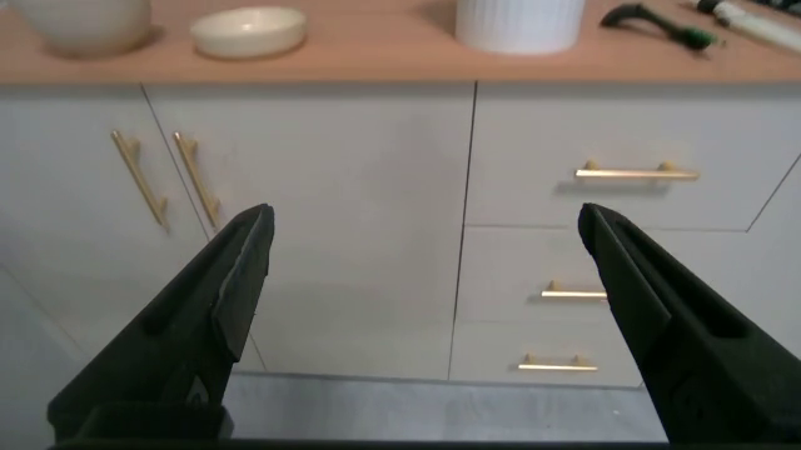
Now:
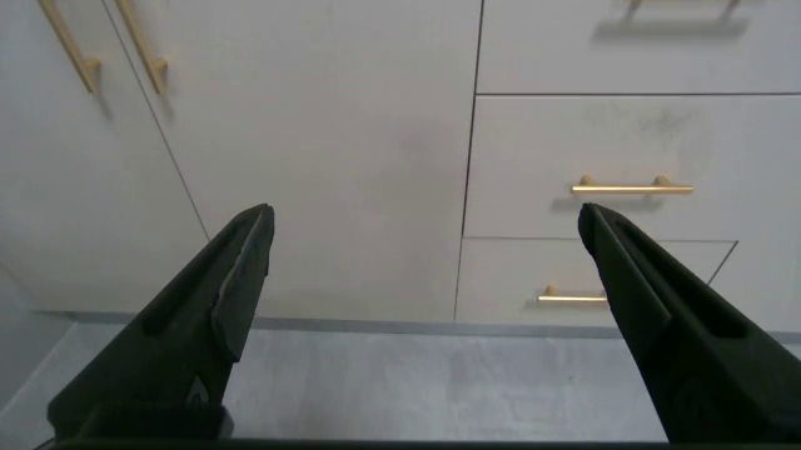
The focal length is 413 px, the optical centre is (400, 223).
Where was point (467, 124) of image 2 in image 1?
[457, 244]
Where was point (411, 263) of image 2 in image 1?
[411, 334]
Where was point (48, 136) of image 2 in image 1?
[116, 241]
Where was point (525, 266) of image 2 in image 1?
[507, 338]
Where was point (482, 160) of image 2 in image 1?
[470, 267]
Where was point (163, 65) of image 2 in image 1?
[216, 204]
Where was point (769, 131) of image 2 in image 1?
[698, 251]
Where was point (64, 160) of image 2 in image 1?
[126, 256]
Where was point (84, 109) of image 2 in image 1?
[148, 225]
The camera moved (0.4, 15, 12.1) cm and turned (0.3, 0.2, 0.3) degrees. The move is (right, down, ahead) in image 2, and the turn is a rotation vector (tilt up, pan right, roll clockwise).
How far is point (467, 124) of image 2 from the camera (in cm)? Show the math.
Match in image 1: (457, 244)
Lens distortion: small
Without the rotation = (457, 244) rotated by (-0.3, -0.2, -0.3) degrees = (456, 246)
Disparity in y = 246 - 124 = 122 px
Pixels from centre = 246 - 223 = 23 px
Depth = (focal length * move down - pixels from centre * move ahead) / disparity = (413 * 15 - 23 * 12.1) / 122 = (6195 - 278.3) / 122 = 5916.7 / 122 = 48.5 cm
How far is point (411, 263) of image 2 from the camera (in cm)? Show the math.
Match in image 1: (411, 334)
Lens distortion: small
Without the rotation = (411, 334) rotated by (-0.3, -0.2, -0.3) degrees = (410, 336)
Disparity in y = 336 - 263 = 73 px
Pixels from centre = 336 - 223 = 113 px
Depth = (focal length * move down - pixels from centre * move ahead) / disparity = (413 * 15 - 113 * 12.1) / 73 = (6195 - 1367.3) / 73 = 4827.7 / 73 = 66.1 cm
